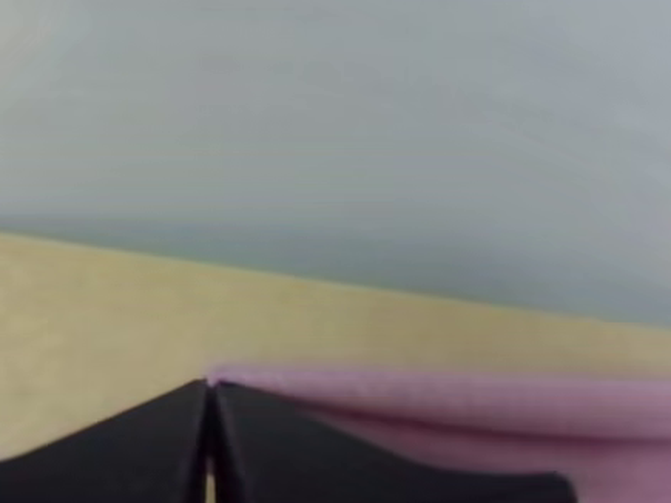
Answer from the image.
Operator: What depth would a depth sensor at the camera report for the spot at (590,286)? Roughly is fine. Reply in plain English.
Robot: Depth: 29 centimetres.
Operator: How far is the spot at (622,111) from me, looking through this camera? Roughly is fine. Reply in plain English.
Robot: 22 centimetres, roughly.
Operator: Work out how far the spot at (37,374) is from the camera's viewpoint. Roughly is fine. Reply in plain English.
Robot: That's 17 centimetres.
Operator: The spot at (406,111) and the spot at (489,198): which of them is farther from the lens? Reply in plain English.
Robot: I'd go with the spot at (489,198).
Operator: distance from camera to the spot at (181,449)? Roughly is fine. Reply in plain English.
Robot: Close to 6 centimetres.
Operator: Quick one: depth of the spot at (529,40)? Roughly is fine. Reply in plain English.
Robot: Maybe 19 centimetres.
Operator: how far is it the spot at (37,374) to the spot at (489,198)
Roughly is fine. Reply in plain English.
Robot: ~21 centimetres
